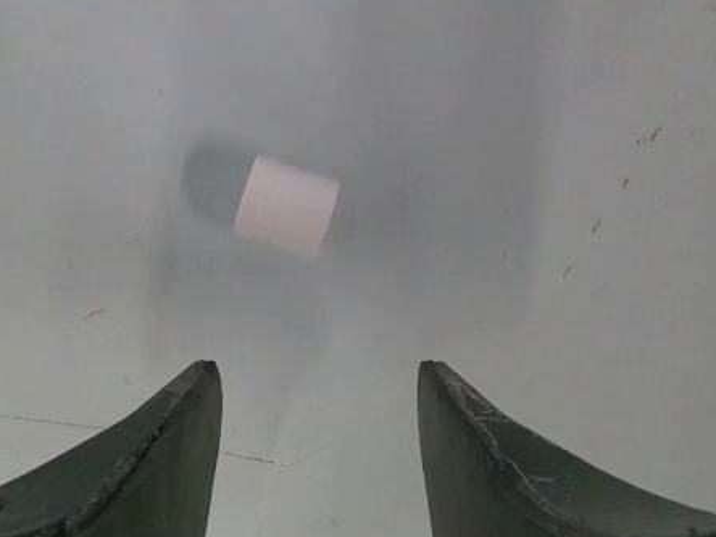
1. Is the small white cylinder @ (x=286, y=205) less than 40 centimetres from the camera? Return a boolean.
true
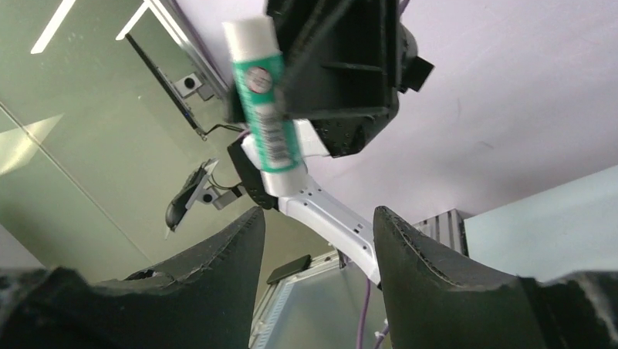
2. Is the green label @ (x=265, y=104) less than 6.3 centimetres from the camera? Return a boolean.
false
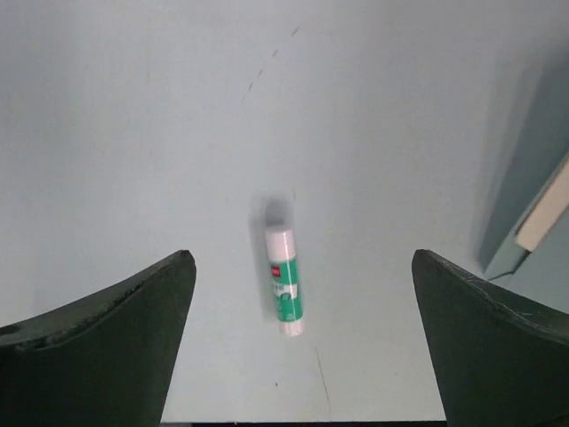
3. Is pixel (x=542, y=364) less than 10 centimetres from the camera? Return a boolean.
true
